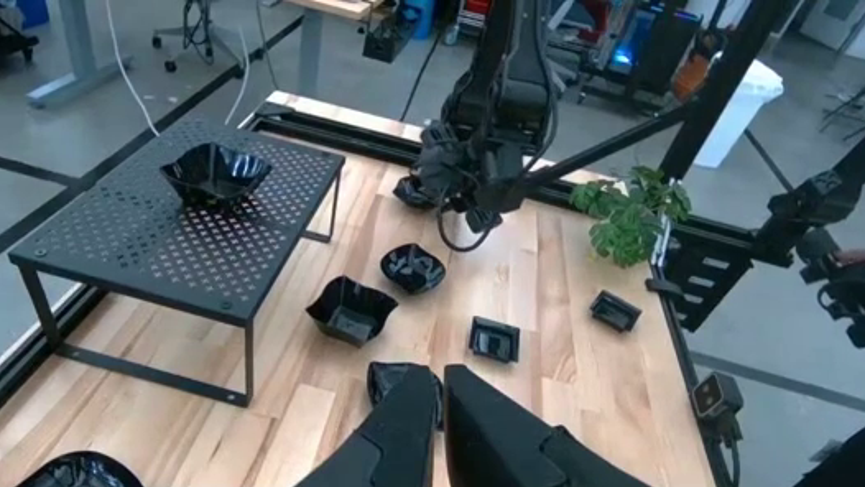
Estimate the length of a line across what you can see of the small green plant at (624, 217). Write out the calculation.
True size ≈ 16.7 cm
Edges: (590, 231), (687, 193)
Size in pixels = √((687 - 590)² + (231 - 193)²) = 104 px
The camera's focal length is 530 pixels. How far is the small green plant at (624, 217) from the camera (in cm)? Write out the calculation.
Distance from the camera = focal length · true size / size in pixels = 530 · 16.7 / 104 = 85.1 cm
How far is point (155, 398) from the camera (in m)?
0.52
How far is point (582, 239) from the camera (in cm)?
89.9
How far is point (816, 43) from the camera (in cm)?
546.0
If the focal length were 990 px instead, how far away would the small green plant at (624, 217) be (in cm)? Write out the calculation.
Distance from the camera = focal length · true size / size in pixels = 990 · 16.7 / 104 = 159.0 cm
